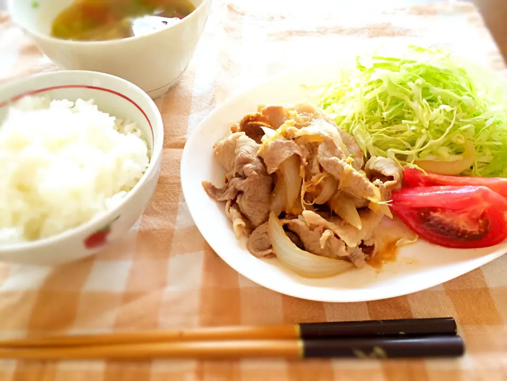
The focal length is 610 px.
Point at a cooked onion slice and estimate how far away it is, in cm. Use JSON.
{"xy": [302, 256], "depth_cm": 31.6}
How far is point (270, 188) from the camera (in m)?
0.34
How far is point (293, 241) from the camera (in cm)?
32.7
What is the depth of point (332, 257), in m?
0.32
